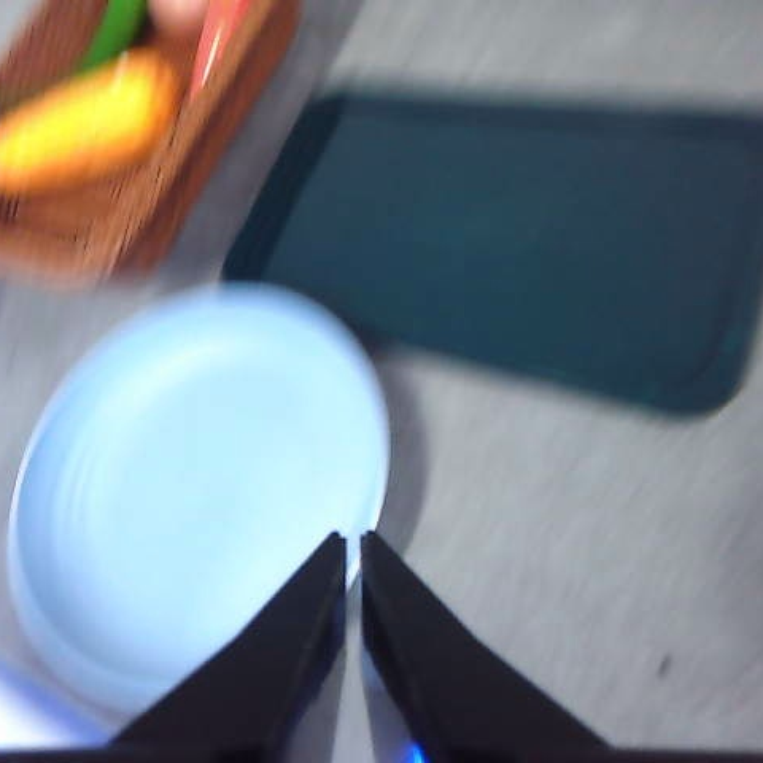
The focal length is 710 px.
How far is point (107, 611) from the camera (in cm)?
34.9
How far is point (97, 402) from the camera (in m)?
0.389
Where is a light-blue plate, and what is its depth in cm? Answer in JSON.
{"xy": [218, 436], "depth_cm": 37.2}
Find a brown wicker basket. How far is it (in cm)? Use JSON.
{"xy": [116, 229], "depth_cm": 37.3}
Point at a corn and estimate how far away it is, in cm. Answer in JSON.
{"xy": [88, 127], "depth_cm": 44.2}
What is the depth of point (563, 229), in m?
0.347
